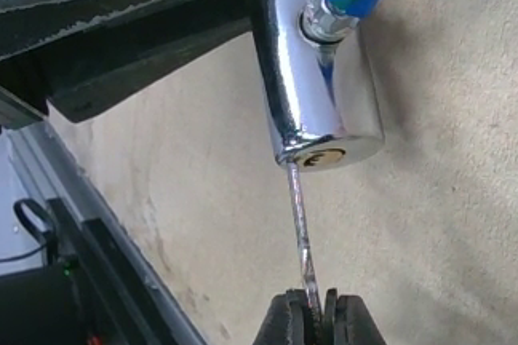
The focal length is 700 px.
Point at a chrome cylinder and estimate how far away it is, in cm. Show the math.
Position in the image: (317, 72)
Edge pixels: (263, 78), (367, 58)
Size in pixels = √((367 − 263)² + (78 − 58)²) = 106 px
Real size ≈ 2.3 cm
Depth = focal length × real size ÷ size in pixels = 700 × 2.3 ÷ 106 = 15.2 cm
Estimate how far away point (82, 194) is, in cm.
46.2
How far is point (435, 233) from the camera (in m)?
0.160
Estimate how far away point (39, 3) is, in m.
0.133
